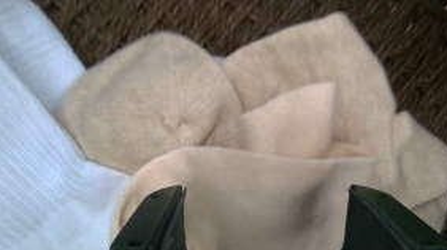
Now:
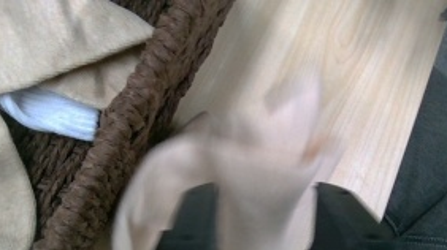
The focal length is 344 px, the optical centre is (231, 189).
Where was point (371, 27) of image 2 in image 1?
out of view
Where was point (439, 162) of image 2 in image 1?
out of view
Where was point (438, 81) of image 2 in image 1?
out of view
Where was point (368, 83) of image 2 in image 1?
out of view
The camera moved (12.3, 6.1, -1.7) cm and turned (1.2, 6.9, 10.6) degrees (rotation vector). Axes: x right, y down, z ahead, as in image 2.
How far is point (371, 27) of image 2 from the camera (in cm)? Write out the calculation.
In image 1: out of view, so can't triangulate
Estimated depth ~ 24.9 cm
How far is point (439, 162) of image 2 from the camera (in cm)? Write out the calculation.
In image 1: out of view, so can't triangulate
Estimated depth ~ 34.0 cm
